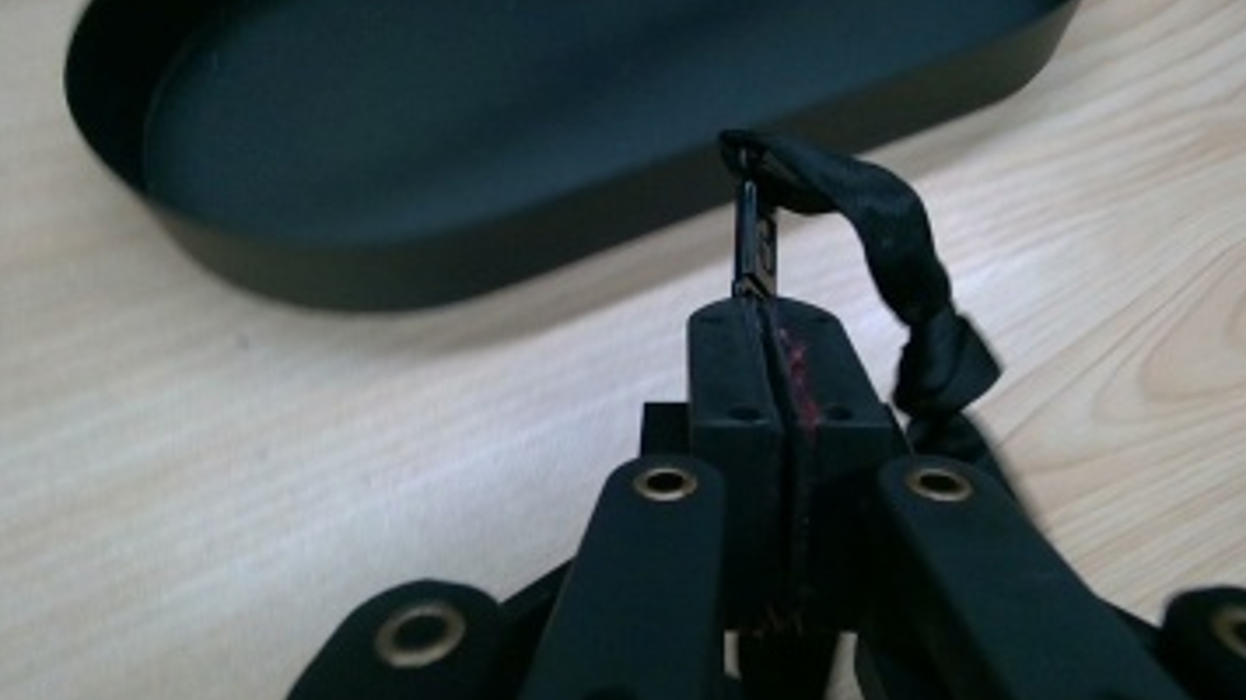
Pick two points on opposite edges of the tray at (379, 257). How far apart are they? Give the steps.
Physical span ~ 24.0 cm
Edges: (68, 105), (992, 105)
Span in pixels = 992 - 68 = 924 px
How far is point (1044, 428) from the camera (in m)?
0.172
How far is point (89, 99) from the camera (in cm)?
18.5
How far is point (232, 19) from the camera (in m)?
0.234
